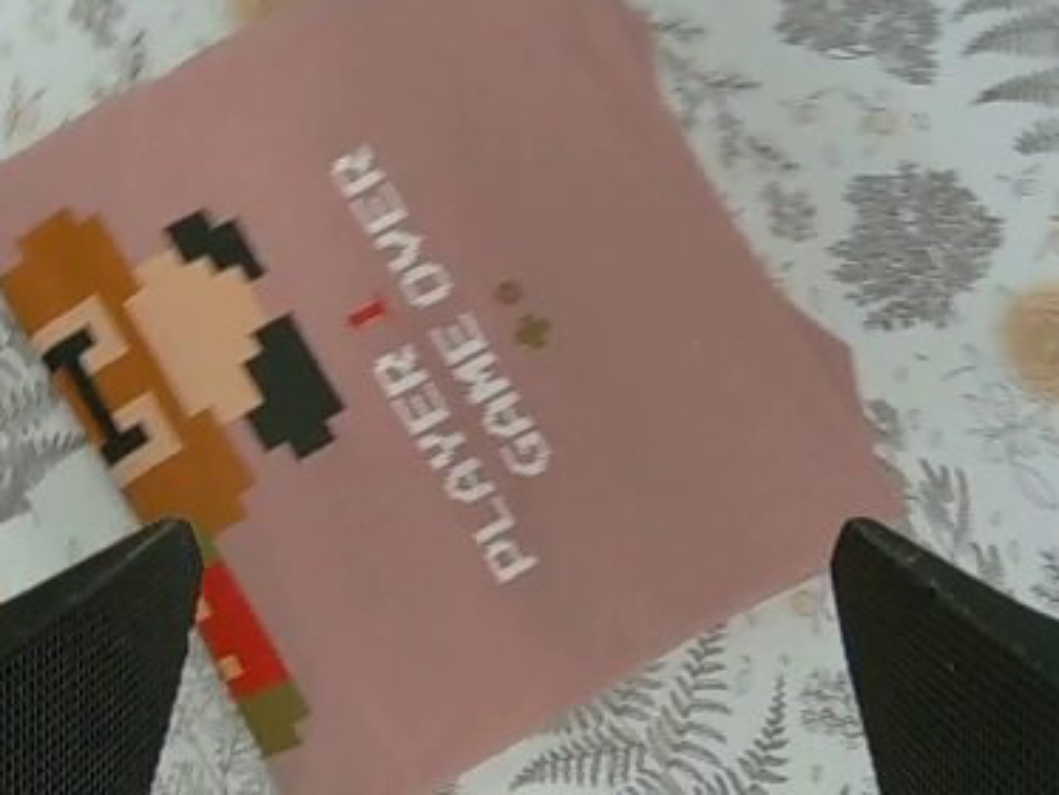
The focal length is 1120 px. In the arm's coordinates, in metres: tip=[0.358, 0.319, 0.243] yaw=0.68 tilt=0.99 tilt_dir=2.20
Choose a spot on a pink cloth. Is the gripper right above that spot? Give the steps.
Pink cloth: pixel (677, 458)
Spot straight below the gripper: (475, 533)
Gap right in the image ~ 0.064 m
Gap up in the image ~ 0.024 m
Image right, in the arm's axes = (cos(yaw), sin(yaw)) = (cos(0.68), sin(0.68)) = (0.778, 0.629)
Image up, in the arm's axes = (-sin(yaw), cos(yaw)) = (-0.629, 0.778)
Move = gap right * image right + gap up * image up = 0.064 * (0.778, 0.629) + 0.024 * (-0.629, 0.778) = (0.035, 0.059) m
New position = tip + move = (0.358, 0.319) + (0.035, 0.059) = (0.393, 0.378) m
Length of the move = sqrt(0.035**2 + 0.059**2) = 0.069 m
Lined up (within 0.02 m)? 0.069 >= 0.02, so no
